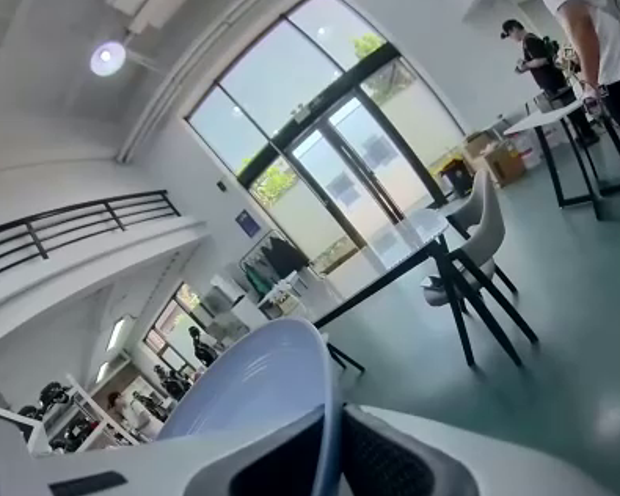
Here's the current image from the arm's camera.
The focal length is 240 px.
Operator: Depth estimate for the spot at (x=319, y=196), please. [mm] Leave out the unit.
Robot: 4126
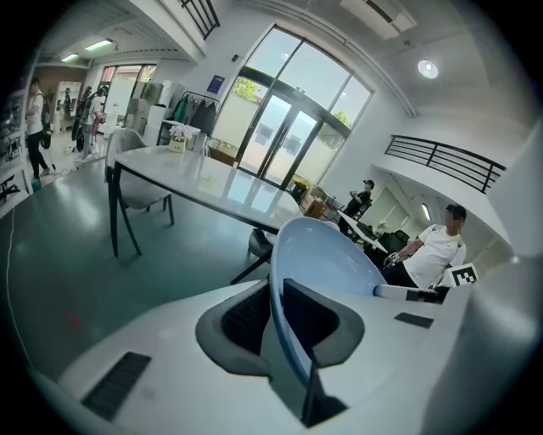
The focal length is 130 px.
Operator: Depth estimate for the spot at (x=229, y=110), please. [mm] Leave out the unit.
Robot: 2663
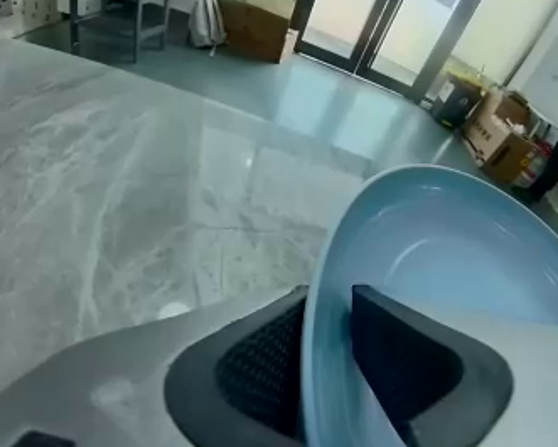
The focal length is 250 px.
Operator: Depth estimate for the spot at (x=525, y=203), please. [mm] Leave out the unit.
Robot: 1766
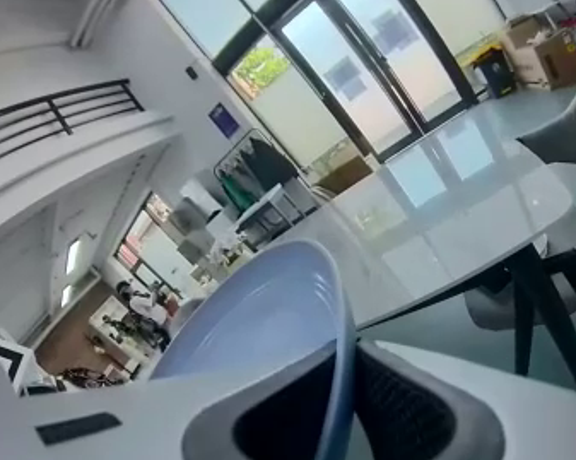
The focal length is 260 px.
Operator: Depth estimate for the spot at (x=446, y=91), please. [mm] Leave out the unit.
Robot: 2594
